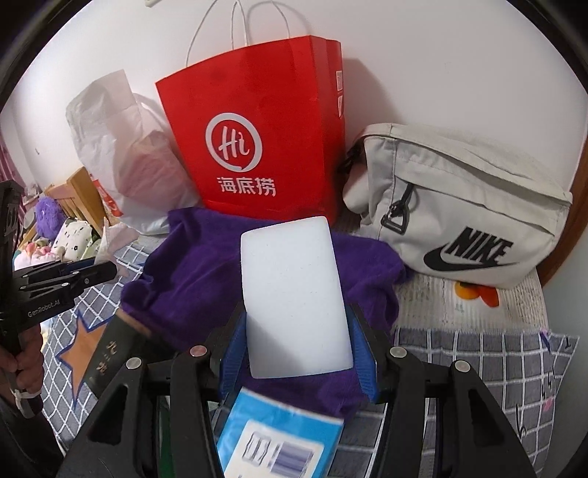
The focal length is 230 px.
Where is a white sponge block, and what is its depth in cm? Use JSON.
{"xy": [297, 322], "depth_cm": 10.2}
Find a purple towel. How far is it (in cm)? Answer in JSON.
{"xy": [186, 292], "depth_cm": 29.3}
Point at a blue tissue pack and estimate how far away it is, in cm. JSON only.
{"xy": [268, 438], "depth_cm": 12.8}
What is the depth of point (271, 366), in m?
0.097
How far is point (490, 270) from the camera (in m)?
0.216
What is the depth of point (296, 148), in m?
0.236
